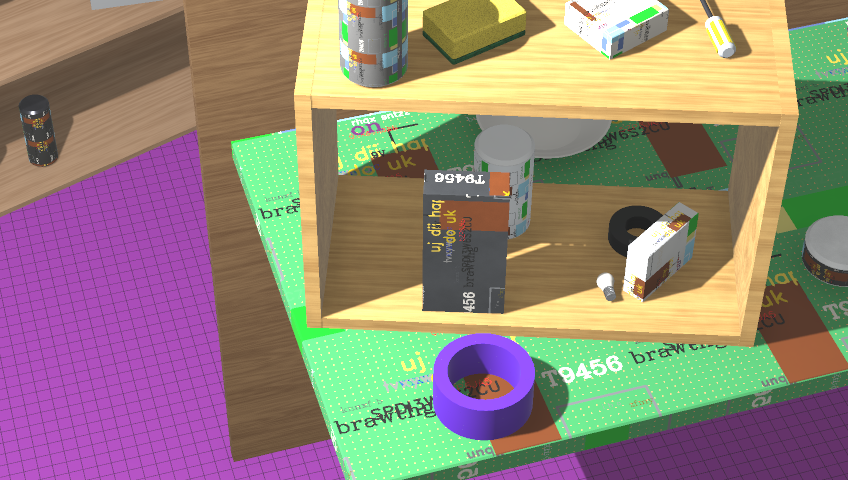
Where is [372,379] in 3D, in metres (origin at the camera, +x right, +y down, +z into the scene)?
(-0.055, 0.148, 2.025)

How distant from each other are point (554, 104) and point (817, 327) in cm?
45.4

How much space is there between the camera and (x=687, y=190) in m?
2.207

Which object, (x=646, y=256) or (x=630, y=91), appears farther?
(x=646, y=256)

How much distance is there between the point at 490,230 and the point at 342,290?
206mm

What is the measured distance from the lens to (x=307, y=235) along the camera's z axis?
77.72 inches

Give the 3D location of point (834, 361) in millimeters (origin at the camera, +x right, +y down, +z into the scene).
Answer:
(440, 130, 2047)

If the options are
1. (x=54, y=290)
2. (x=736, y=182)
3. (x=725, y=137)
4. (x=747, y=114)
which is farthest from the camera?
(x=54, y=290)

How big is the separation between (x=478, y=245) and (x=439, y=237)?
0.138 ft

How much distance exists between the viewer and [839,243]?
6.962 feet

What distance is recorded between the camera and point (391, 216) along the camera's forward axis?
2.174 meters

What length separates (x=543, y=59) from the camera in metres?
1.877

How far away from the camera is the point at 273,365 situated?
9.420 ft

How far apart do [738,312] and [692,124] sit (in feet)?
1.062

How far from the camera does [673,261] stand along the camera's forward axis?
2.093 m

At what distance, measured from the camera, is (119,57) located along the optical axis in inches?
143.76

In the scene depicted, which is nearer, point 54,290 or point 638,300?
point 638,300
